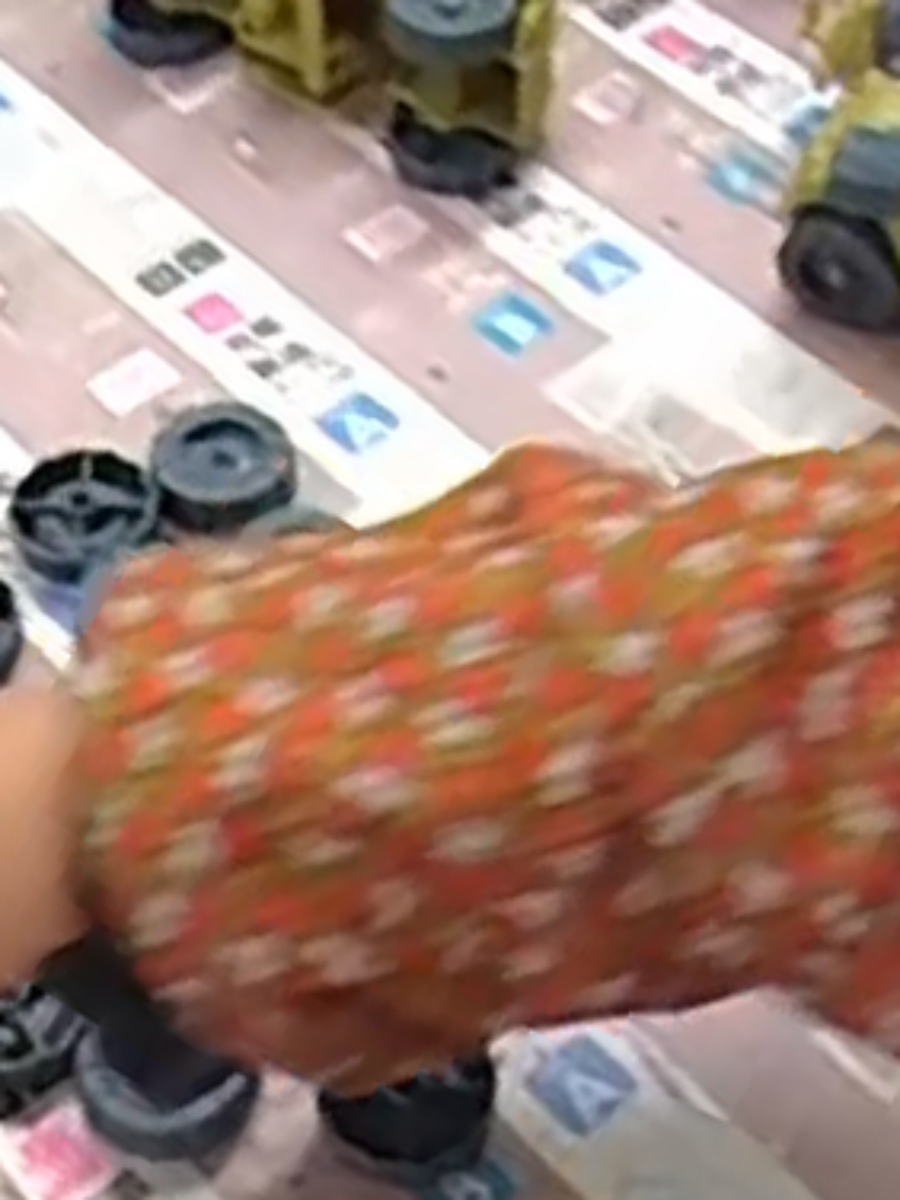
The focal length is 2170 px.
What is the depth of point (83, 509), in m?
0.57
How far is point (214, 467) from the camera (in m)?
0.58
